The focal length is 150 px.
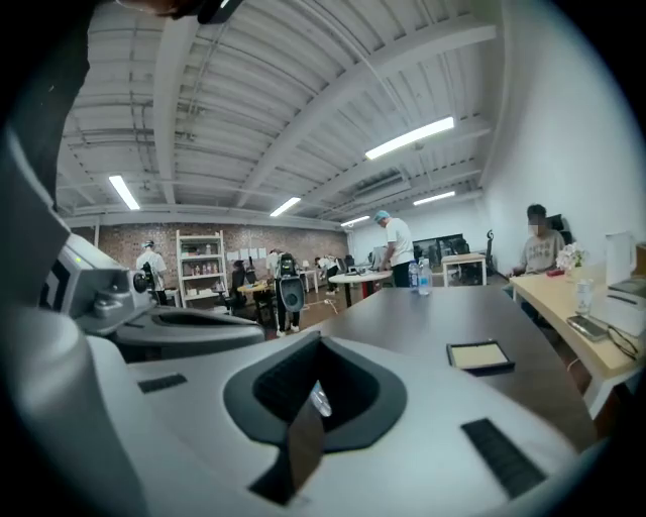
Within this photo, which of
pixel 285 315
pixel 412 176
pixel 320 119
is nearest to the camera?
pixel 320 119

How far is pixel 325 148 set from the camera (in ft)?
8.023

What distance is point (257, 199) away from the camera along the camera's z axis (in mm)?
3913

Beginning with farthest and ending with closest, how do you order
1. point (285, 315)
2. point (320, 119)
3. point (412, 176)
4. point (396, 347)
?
point (412, 176)
point (285, 315)
point (320, 119)
point (396, 347)

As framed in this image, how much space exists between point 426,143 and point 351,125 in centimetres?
141.2

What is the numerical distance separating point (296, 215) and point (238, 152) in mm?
3181

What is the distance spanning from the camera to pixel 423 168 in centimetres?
326.0

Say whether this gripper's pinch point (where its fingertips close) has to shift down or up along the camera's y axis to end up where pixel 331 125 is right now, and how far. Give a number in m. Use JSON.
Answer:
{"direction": "up", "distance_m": 2.082}

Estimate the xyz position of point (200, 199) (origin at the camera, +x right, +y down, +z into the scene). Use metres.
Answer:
(-3.236, -1.517, 3.177)

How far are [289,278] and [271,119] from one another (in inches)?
89.76

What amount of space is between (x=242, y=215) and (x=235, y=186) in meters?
1.058

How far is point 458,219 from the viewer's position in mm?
3886

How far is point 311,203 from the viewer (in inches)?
156.48

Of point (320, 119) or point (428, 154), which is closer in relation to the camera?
point (320, 119)

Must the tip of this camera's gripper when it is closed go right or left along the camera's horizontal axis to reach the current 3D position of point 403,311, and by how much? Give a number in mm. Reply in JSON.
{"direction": "right", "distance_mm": 372}

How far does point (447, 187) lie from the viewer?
12.762 ft

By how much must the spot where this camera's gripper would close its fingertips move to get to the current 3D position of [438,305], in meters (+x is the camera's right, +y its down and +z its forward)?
(0.550, 0.175, 0.501)

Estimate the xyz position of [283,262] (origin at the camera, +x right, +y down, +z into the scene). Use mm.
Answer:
(-602, 66, 2166)

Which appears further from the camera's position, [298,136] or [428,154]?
[428,154]

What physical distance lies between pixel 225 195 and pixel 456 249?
6.837 meters

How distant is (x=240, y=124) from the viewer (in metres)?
1.575

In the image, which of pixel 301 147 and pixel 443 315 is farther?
pixel 301 147

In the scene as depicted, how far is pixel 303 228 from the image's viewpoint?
5.757 meters

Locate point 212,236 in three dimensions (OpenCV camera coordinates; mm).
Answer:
(-2531, -469, 2970)

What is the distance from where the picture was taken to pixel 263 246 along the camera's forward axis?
457.7 cm

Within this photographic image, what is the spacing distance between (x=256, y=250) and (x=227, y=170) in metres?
2.459

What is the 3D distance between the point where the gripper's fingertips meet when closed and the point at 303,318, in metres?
3.119
